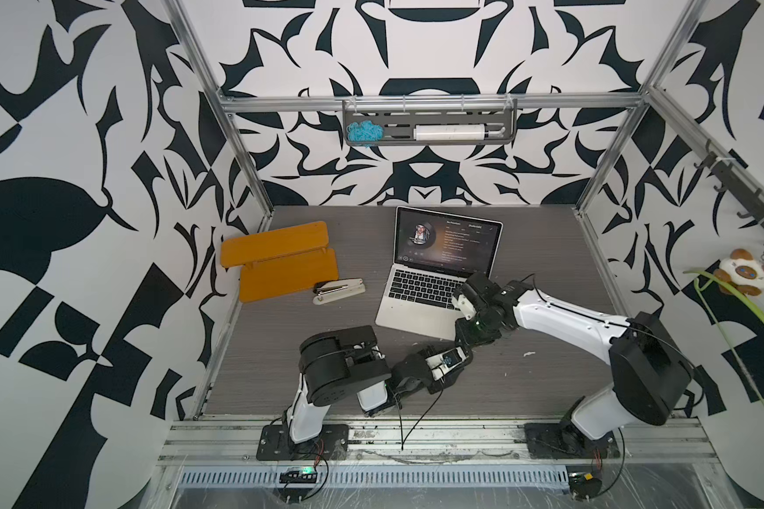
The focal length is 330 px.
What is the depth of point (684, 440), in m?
0.765
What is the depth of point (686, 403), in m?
0.813
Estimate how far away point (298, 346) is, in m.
0.519
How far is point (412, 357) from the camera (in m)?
0.706
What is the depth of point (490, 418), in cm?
79.8
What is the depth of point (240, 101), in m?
0.924
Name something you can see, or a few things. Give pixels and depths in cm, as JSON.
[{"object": "right round black controller", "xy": [577, 482], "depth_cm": 72.3}, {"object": "beige black stapler", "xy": [326, 291], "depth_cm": 97.7}, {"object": "teal scrubber ball", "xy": [365, 132], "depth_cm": 92.0}, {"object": "silver laptop", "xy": [434, 253], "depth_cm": 99.9}, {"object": "white roll on shelf", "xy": [422, 132], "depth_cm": 91.4}, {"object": "brown white plush toy", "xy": [750, 275], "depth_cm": 60.8}]
